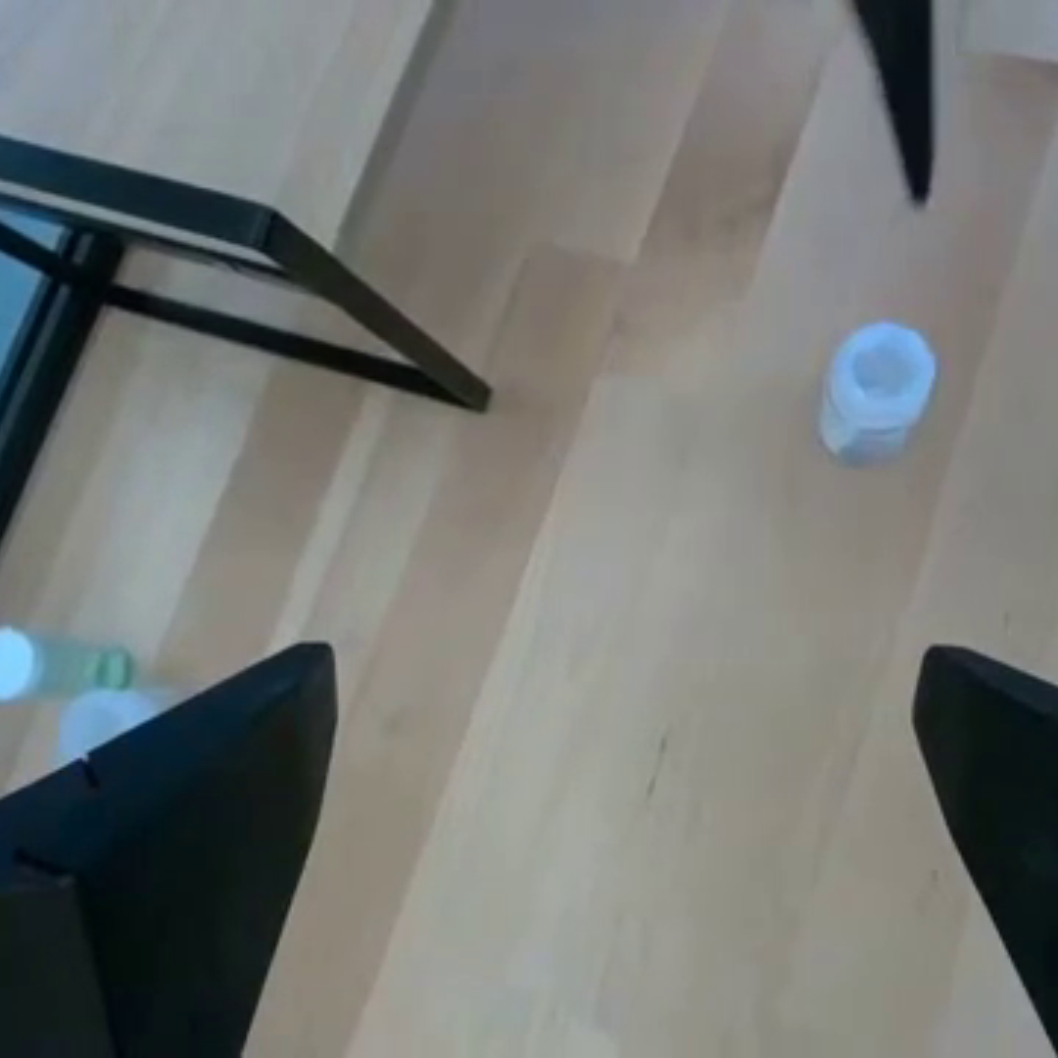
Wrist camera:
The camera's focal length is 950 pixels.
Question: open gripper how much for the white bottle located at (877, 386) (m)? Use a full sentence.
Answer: Side to side, the width of the white bottle located at (877, 386) is about 0.032 meters.

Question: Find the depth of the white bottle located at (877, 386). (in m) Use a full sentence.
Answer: In camera coordinates, the white bottle located at (877, 386) has a depth of 0.317 meters.

